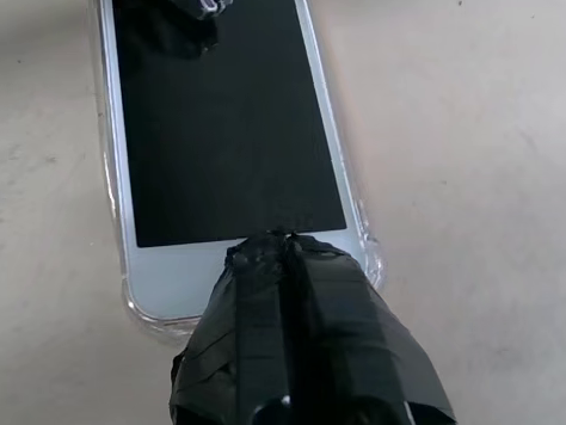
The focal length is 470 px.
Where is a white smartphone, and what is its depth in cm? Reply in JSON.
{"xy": [221, 145], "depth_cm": 11.2}
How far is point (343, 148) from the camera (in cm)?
12.1
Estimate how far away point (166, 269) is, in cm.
10.3
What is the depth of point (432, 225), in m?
0.119
